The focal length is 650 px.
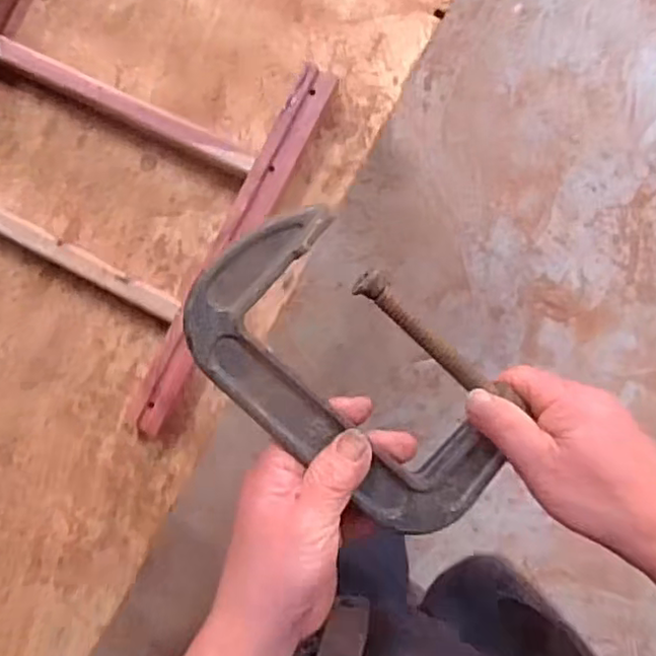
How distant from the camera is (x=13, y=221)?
51.6 centimetres

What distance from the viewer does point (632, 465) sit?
0.365 meters

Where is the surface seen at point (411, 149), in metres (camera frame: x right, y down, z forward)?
(0.159, -0.354, 1.275)

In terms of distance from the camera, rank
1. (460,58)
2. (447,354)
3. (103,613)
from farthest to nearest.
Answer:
(460,58) > (103,613) > (447,354)

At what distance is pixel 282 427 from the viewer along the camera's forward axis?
1.232 ft

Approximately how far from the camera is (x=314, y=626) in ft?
1.231

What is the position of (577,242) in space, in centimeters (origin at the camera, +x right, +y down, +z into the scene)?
(46.5, -16.7, 128.7)

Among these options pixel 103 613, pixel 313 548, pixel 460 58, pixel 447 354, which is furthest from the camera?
pixel 460 58

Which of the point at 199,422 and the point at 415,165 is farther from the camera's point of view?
the point at 415,165

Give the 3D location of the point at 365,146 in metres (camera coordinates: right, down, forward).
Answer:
(0.031, -0.157, 0.552)

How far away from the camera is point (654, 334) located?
1.275 m

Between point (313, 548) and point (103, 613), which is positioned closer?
point (313, 548)

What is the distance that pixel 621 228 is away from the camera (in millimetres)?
1286

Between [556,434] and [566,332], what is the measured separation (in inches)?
37.37

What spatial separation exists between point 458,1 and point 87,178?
97.5cm

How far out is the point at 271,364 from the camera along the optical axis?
0.372 meters

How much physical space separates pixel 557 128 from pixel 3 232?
1099 mm

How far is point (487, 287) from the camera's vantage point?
128.9 centimetres

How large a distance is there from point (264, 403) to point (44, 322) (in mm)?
272

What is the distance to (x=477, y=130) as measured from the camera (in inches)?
50.50

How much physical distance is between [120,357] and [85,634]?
22.7 centimetres

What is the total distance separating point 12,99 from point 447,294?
35.93 inches

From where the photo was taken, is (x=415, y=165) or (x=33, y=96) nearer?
(x=33, y=96)
